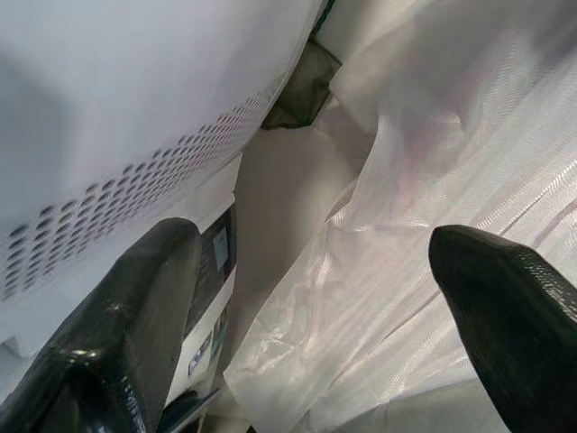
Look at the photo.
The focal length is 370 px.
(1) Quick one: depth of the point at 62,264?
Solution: 6.1 inches
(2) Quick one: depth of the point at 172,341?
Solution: 3.1 inches
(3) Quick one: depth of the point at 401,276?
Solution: 13.3 inches
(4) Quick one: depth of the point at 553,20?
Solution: 9.7 inches
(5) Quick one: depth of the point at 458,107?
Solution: 11.6 inches
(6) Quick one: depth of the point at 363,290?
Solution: 14.6 inches
